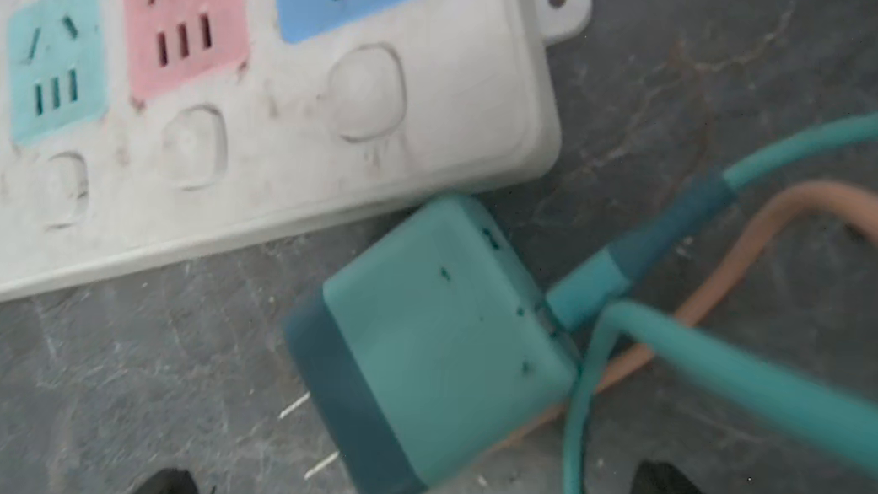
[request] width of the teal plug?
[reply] 1.8 inches
